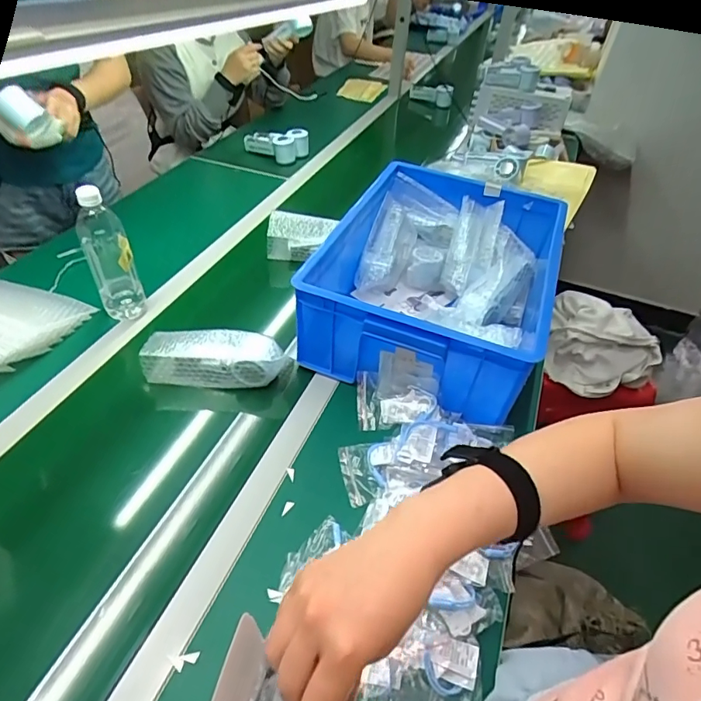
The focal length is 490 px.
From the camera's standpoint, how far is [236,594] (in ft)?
1.774

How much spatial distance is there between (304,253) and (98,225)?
37.5 cm

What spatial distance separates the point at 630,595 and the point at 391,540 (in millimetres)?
1115

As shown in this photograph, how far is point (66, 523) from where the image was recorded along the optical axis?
1.041 m

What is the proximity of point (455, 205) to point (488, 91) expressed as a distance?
62.1 centimetres

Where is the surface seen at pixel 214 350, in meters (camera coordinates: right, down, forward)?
(-0.202, 0.001, 0.723)

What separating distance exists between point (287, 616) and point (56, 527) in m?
0.980

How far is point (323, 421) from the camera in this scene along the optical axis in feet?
2.440

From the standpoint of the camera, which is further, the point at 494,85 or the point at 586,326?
the point at 494,85

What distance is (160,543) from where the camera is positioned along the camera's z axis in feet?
1.881

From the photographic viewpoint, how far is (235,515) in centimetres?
65.0

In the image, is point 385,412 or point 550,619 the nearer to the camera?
point 385,412

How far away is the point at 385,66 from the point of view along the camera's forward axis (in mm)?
1796

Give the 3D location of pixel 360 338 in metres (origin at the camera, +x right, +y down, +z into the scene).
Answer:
(0.013, -0.017, 0.676)

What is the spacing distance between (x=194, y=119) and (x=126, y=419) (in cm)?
83.6

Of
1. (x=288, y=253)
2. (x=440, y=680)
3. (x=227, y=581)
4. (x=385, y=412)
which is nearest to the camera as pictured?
(x=440, y=680)

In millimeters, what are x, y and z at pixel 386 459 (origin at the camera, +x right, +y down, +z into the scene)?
(47, 141, 631)

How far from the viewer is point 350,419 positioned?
2.397 ft

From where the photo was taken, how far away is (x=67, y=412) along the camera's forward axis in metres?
1.046

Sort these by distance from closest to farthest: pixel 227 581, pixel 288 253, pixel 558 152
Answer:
1. pixel 227 581
2. pixel 288 253
3. pixel 558 152

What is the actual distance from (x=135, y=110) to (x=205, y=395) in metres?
1.465

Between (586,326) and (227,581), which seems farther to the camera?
(586,326)

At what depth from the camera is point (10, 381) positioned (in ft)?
2.440
